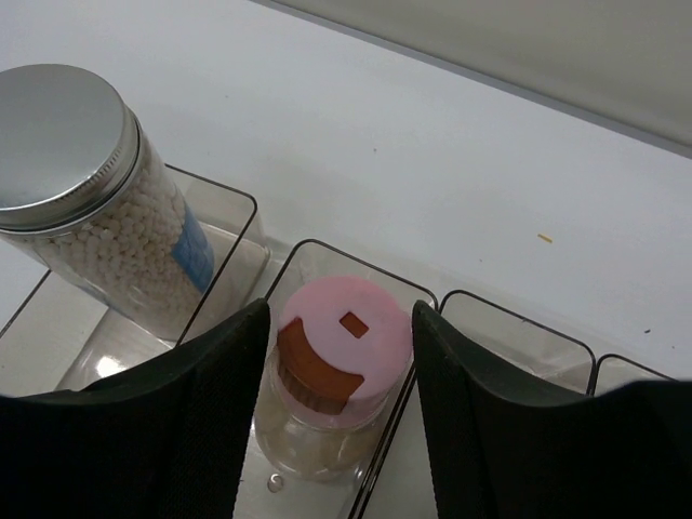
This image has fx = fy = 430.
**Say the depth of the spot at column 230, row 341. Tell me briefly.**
Roughly 11 centimeters.

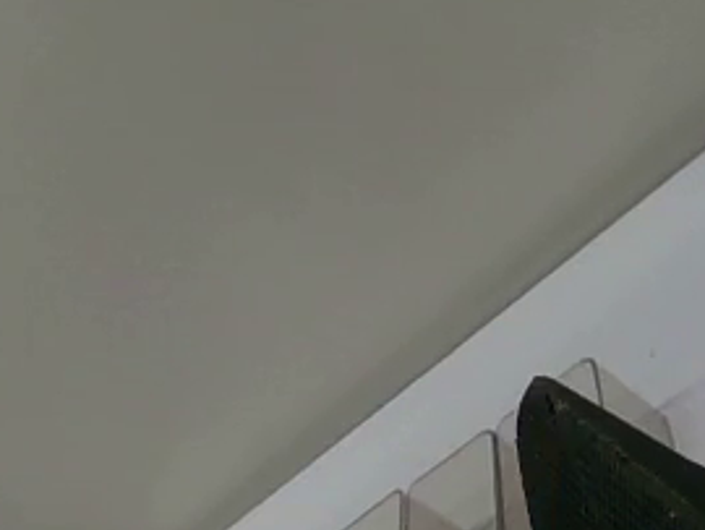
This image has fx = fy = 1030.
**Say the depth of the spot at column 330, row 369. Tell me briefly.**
Roughly 93 centimeters.

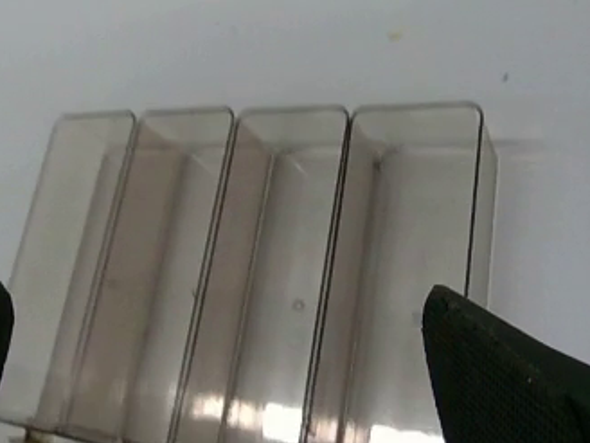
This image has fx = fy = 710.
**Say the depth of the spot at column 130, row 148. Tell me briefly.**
Roughly 55 centimeters.

